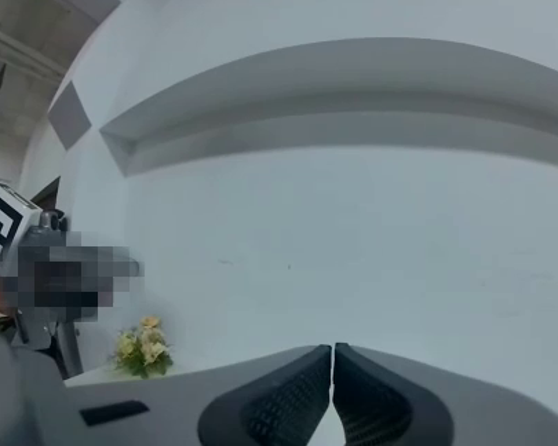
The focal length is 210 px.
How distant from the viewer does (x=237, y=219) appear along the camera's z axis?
0.556 m

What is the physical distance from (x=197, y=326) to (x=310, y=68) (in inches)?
28.74

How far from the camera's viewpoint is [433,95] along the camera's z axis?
386 millimetres

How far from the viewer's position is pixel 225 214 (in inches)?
22.68

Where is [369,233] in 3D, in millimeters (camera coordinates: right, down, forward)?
(191, 20, 413)

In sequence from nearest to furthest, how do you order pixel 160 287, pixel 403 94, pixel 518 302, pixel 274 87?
pixel 518 302 → pixel 403 94 → pixel 274 87 → pixel 160 287

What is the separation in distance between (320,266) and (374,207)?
178 mm

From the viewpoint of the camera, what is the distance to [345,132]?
47.0cm

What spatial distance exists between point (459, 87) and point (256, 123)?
533 millimetres

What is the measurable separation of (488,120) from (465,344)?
1.810 feet

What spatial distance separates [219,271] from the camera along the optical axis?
0.559 meters

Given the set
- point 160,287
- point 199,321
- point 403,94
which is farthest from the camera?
point 160,287

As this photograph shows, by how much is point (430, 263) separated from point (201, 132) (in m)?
0.748

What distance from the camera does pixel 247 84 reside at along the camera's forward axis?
0.511 metres

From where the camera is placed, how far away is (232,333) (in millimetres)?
521

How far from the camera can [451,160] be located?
0.356m

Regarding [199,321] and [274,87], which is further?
[199,321]

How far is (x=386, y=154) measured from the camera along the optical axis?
16.57 inches

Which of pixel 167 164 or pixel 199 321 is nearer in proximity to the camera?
pixel 199 321

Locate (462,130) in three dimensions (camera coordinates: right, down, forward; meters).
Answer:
(0.411, -0.238, 0.350)

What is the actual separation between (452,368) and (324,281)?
0.364 meters

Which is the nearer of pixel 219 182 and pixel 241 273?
pixel 241 273

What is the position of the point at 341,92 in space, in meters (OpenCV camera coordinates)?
(0.143, -0.344, 0.487)
